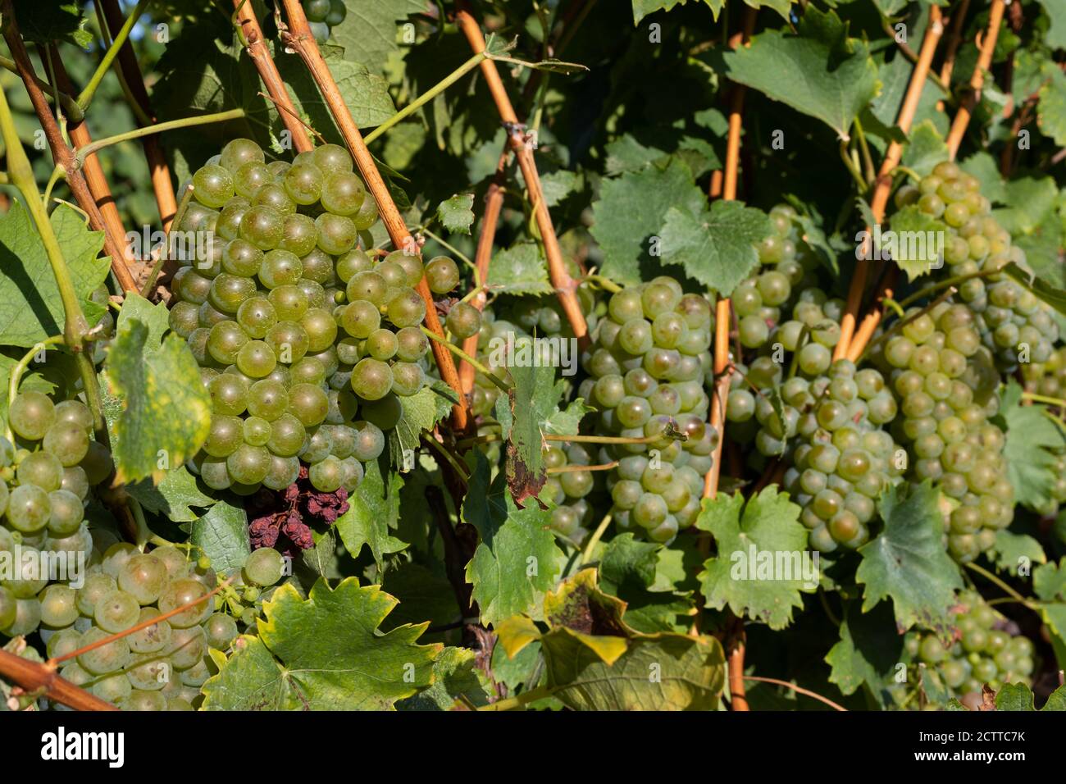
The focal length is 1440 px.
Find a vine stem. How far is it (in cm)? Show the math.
Position in the image: (530, 180)
Edge pixels: (462, 3), (587, 346)
Size in pixels = √((587 - 462)² + (346 - 3)²) = 365 px
Physical size ≈ 16.6 cm
Distance from the camera = focal length × physical size / size in pixels = 1440 × 16.6 / 365 = 65.5 cm
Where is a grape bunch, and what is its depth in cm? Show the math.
Position in the image: (298, 321)
Edge pixels: (281, 161), (316, 488)
Size in pixels = √((316 - 281)² + (488 - 161)²) = 329 px
Physical size ≈ 11.8 cm
Distance from the camera = focal length × physical size / size in pixels = 1440 × 11.8 / 329 = 51.6 cm
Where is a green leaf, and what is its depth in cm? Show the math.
Position in the image: (325, 654)
Edge pixels: (203, 686), (440, 645)
Size in pixels = √((440 - 203)² + (686 - 645)²) = 241 px
Physical size ≈ 8.6 cm
Distance from the camera = focal length × physical size / size in pixels = 1440 × 8.6 / 241 = 51.4 cm
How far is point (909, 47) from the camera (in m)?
0.766
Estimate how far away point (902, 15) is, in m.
0.762
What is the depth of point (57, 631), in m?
0.480
